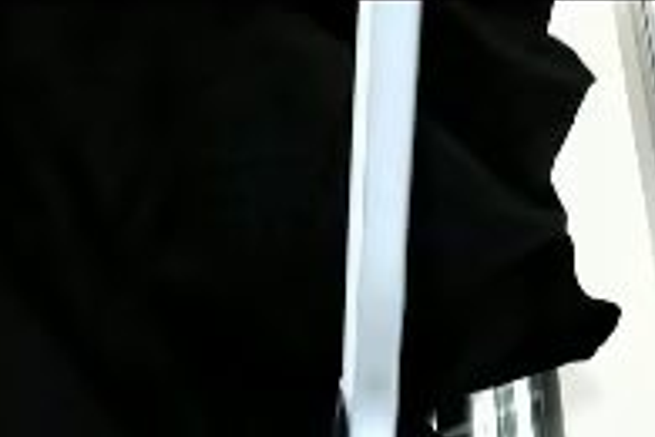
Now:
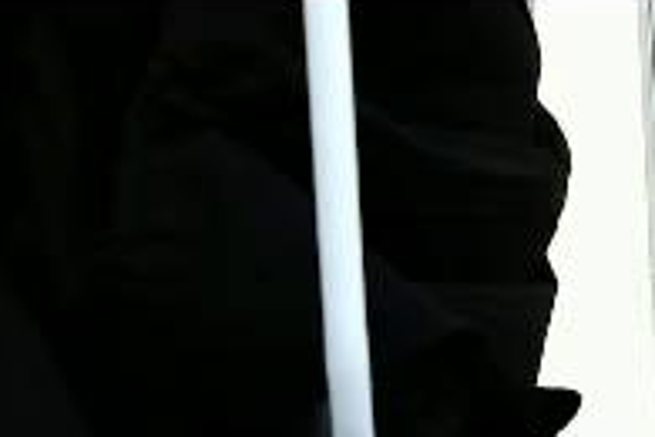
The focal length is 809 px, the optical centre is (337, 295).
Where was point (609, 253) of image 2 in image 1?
[616, 187]
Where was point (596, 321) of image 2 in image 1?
[610, 254]
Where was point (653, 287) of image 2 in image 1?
out of view
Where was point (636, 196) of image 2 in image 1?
[638, 127]
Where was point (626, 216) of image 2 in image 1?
[630, 148]
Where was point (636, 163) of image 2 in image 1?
[634, 94]
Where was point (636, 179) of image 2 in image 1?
[636, 111]
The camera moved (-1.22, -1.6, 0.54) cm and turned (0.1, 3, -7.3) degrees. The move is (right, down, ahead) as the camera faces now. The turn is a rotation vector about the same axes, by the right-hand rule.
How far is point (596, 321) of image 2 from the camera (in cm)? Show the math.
Same point in image 1: (610, 254)
Lens distortion: small
Without the rotation = (610, 254) rotated by (-0.1, -3, 7.3) degrees = (567, 288)
Shift in y = 288 - 321 = -33 px
Pixels from centre = 288 - 295 = -7 px
Depth = (focal length * move down - pixels from centre * move ahead) / shift = (809 * (-1.6) - (-7) * 0.54) / (-33) = (-1294.4 - (-3.78)) / (-33) = -1290.62 / (-33) = 39.1 cm
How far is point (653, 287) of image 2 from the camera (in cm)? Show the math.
Same point in image 1: out of view, so can't triangulate
Estimated depth ≈ 40.3 cm
